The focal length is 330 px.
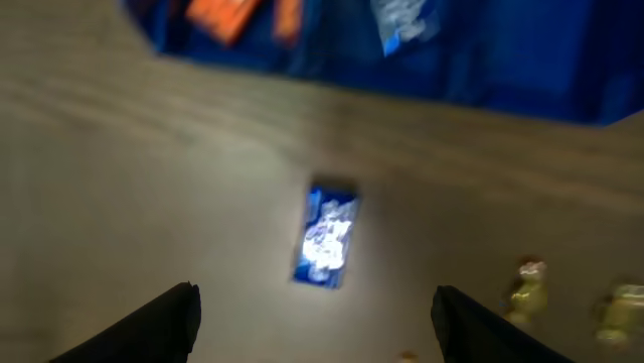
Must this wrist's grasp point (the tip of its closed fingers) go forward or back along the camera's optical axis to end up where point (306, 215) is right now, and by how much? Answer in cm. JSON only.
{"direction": "forward", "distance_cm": 14.0}

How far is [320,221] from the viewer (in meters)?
0.239

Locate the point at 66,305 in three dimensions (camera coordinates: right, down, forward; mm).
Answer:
(-215, 102, 278)

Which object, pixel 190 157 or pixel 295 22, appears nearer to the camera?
pixel 295 22

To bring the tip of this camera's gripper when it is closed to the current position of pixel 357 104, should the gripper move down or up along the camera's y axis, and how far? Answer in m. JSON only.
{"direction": "up", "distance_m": 0.091}

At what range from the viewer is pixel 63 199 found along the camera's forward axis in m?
0.264

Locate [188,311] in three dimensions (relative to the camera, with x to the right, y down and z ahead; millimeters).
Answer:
(-33, 31, 82)

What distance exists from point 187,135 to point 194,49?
0.066 meters

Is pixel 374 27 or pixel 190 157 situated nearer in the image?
pixel 374 27

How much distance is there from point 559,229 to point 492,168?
0.076 m

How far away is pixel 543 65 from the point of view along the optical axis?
0.237 m

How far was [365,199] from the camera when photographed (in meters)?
0.260

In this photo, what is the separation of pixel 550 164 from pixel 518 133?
0.036 metres

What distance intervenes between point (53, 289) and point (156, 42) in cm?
22.8

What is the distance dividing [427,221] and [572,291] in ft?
0.448

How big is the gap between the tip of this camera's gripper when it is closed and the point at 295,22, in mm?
167

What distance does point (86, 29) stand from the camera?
24.4cm

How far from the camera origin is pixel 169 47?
20.7 cm

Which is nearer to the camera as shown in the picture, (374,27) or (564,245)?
(374,27)

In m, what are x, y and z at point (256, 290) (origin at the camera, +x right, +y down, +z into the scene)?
(-0.053, 0.088, 0.274)

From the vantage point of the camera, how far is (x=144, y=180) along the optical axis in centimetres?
26.1

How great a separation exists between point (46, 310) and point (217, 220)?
0.170 metres

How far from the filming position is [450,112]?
0.250 meters

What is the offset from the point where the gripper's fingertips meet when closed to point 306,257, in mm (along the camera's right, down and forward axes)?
(-11, 24, 146)

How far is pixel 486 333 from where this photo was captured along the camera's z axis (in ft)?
0.221
